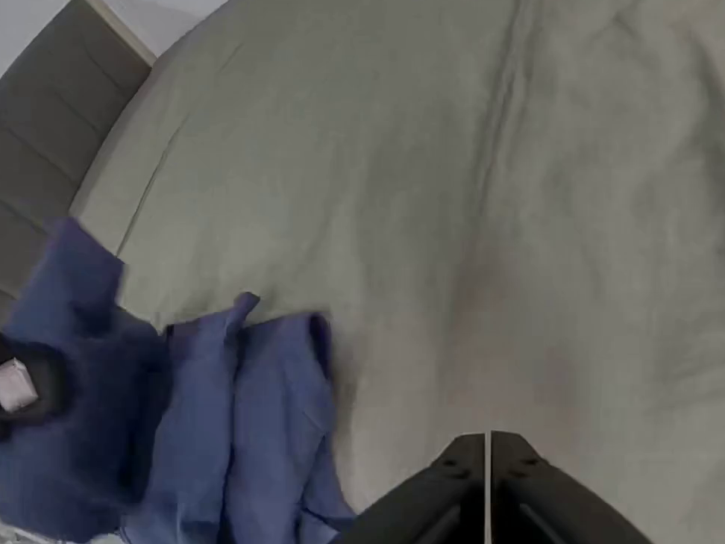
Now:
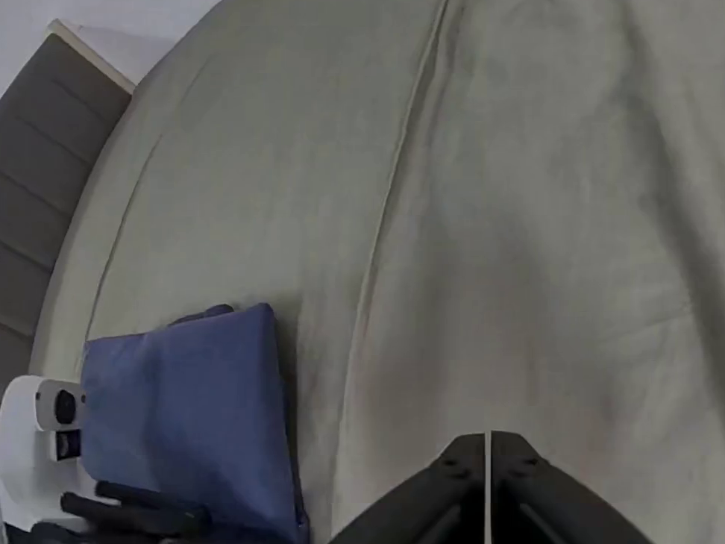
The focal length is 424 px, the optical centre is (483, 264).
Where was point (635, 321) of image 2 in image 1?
[710, 362]
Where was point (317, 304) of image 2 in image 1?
[385, 315]
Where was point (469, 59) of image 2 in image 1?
[547, 83]
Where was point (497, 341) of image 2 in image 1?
[581, 370]
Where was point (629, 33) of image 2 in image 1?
[706, 82]
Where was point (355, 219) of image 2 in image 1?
[428, 232]
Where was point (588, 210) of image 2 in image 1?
[670, 253]
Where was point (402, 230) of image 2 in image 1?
[481, 250]
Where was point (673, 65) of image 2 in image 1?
out of view
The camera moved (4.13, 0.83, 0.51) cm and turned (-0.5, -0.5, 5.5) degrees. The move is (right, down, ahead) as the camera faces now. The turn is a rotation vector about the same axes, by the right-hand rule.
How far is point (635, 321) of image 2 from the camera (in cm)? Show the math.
Same point in image 1: (710, 362)
Lens distortion: too large to triangulate
Depth ≈ 14.9 cm
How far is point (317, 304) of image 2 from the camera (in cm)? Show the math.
Same point in image 1: (385, 315)
Lens distortion: too large to triangulate
Depth ≈ 21.4 cm
